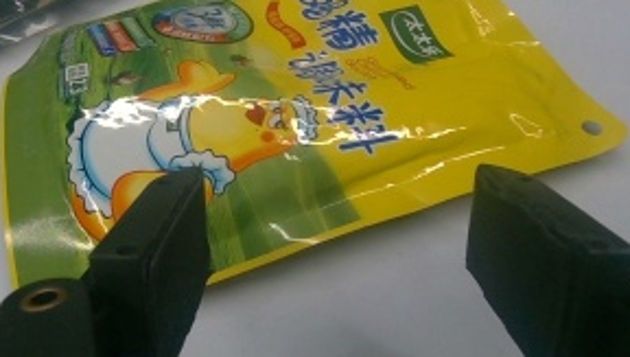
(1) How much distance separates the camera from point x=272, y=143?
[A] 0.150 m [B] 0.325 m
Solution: A
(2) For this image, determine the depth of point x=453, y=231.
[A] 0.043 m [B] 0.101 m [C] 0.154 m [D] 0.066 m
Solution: C
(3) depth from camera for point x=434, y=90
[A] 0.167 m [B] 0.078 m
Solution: A
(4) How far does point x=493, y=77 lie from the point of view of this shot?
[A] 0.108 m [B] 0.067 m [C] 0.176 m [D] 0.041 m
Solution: C
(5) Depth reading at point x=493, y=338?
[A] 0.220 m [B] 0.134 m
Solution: B
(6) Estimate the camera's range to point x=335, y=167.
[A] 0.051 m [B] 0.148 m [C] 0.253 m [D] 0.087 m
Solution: B
